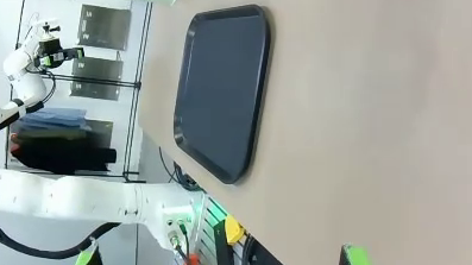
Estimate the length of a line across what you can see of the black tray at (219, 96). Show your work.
Real size ≈ 26.1 cm
Edges: (208, 169), (233, 8)
Apparent size = √((233 − 208)² + (169 − 8)²) = 163 px
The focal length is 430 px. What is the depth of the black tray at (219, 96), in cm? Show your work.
Distance = focal length × real size / apparent size = 430 × 26.1 / 163 = 68.9 cm
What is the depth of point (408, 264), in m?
0.321
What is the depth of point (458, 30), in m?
0.291
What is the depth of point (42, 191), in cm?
101.2
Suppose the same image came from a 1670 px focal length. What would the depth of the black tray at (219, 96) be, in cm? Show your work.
Distance = focal length × real size / apparent size = 1670 × 26.1 / 163 = 267.4 cm
